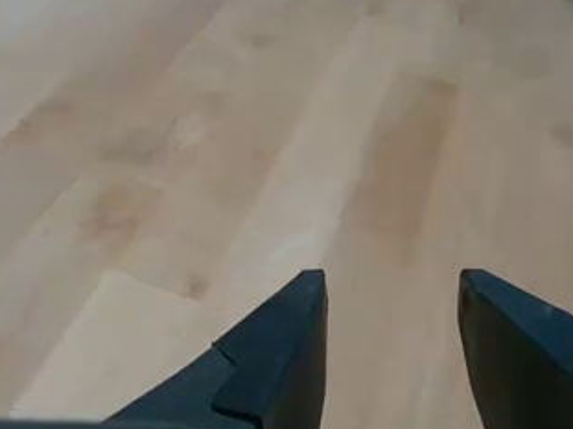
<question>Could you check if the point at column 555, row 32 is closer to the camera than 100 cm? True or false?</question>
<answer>True</answer>
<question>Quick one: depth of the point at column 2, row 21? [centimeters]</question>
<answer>41.6 cm</answer>
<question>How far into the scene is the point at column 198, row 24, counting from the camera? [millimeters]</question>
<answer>449 mm</answer>
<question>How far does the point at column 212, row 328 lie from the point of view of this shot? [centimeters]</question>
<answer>29.4 cm</answer>
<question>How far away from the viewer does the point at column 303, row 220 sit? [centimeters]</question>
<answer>34.5 cm</answer>
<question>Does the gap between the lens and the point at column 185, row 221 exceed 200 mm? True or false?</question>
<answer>True</answer>
